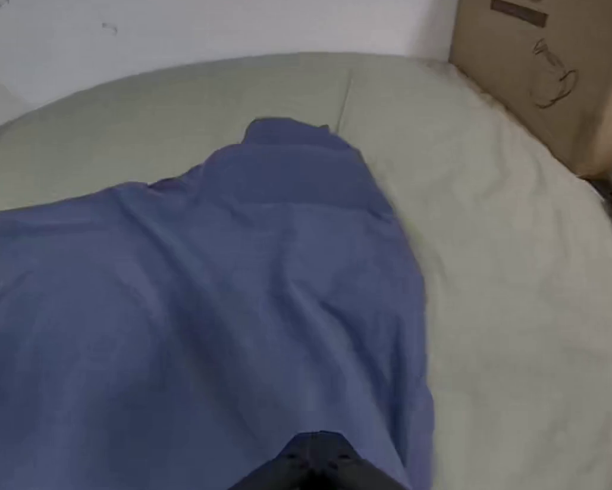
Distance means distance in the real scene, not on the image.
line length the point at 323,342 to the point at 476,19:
865 millimeters
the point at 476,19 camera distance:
652 millimeters
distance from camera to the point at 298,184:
335 millimeters
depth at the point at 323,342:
214 millimeters
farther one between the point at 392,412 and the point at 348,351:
the point at 348,351
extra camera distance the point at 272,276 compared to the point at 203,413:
70 millimeters
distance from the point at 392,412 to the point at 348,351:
49 millimeters
